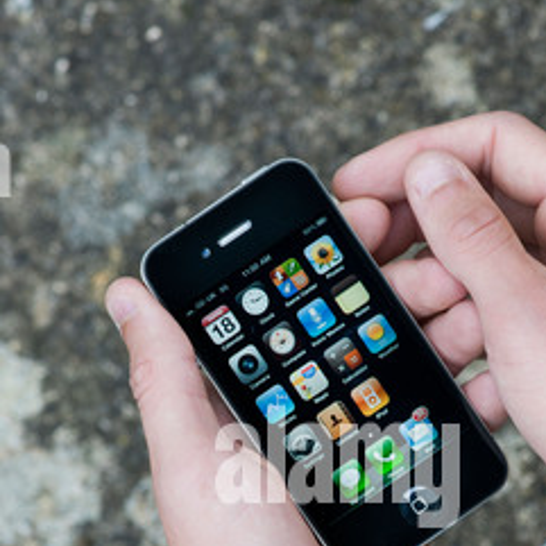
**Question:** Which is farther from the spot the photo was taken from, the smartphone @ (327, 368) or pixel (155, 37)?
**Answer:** pixel (155, 37)

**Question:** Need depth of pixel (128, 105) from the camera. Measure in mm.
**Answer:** 571 millimeters

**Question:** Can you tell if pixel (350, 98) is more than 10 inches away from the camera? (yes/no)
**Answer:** yes

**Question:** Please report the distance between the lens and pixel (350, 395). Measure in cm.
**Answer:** 48.0 centimeters

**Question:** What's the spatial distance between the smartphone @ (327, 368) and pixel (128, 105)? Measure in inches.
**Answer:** 6.1 inches

